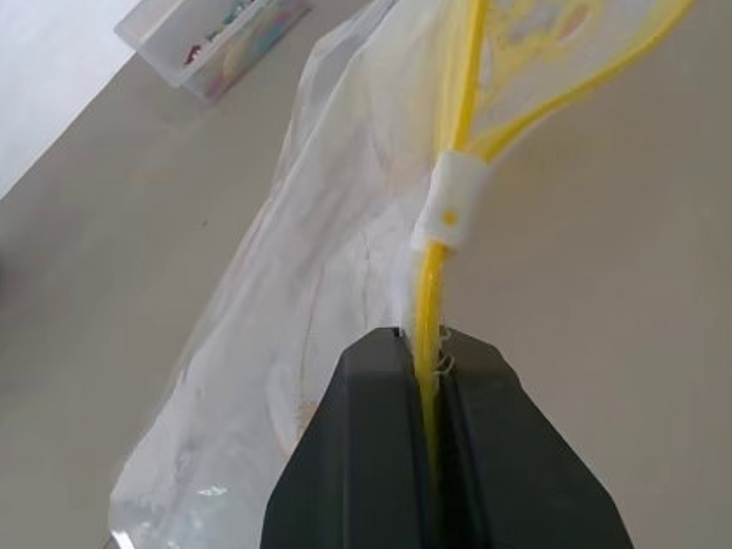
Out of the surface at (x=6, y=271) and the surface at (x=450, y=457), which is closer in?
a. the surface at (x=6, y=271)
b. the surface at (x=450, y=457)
b. the surface at (x=450, y=457)
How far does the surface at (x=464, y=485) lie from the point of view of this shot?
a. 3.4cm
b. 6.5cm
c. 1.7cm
b. 6.5cm
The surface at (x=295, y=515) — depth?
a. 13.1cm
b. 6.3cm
b. 6.3cm
